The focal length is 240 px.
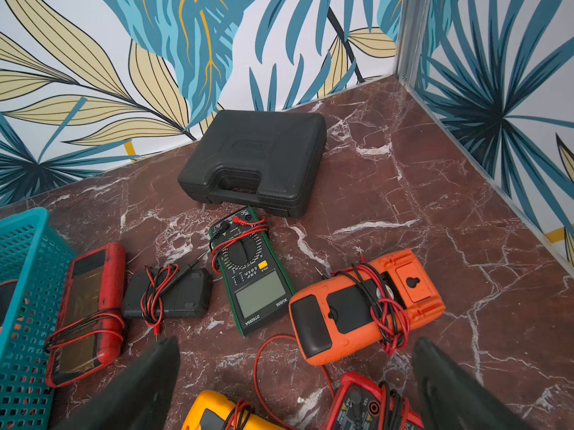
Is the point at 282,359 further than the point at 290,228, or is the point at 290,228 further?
the point at 290,228

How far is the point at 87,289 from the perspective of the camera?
1.245 feet

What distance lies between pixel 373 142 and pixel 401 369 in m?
0.35

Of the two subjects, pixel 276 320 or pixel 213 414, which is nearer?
pixel 213 414

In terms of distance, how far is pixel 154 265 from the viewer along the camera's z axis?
1.396ft

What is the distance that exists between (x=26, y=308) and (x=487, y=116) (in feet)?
2.42

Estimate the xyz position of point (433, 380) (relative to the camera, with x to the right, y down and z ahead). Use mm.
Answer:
(50, 52, 82)

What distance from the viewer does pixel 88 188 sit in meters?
0.58

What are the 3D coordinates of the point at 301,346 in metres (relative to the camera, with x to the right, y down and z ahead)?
(0.017, 0.137, 0.273)

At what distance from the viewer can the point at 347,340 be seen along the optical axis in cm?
26.2

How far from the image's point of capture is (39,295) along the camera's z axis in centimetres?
35.2

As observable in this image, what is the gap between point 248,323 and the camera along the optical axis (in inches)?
12.40

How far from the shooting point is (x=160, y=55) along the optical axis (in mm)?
468

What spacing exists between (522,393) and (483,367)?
35 millimetres

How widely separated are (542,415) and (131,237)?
615 millimetres

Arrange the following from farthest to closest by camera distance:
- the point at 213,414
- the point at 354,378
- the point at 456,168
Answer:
1. the point at 456,168
2. the point at 213,414
3. the point at 354,378

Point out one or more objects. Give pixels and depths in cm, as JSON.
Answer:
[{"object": "desk", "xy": [436, 167], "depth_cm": 40.5}]

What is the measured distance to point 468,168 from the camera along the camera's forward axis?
0.39 meters
